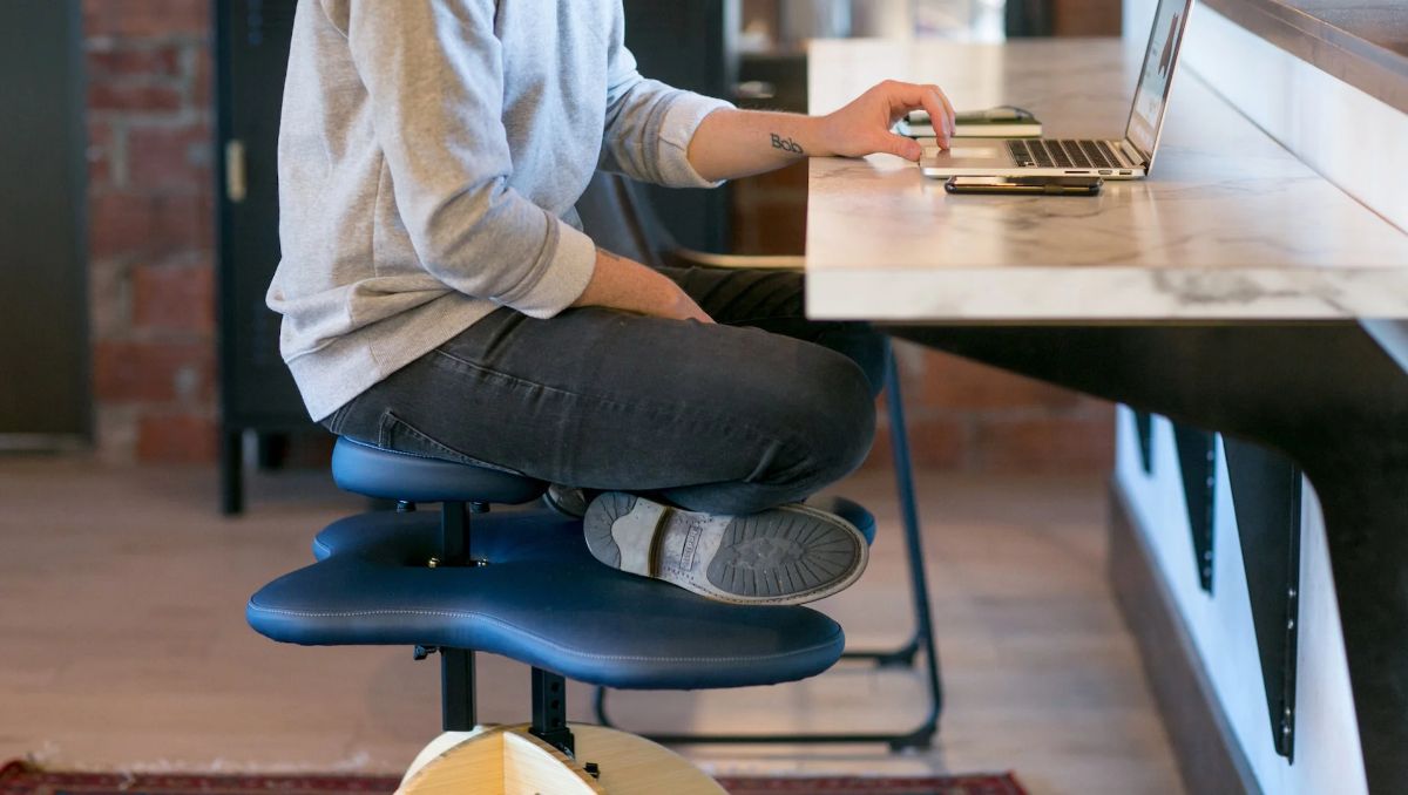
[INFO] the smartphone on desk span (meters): 0.15
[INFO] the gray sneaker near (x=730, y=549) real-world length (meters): 0.26
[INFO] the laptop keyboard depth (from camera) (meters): 2.74
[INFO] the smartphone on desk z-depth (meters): 2.50
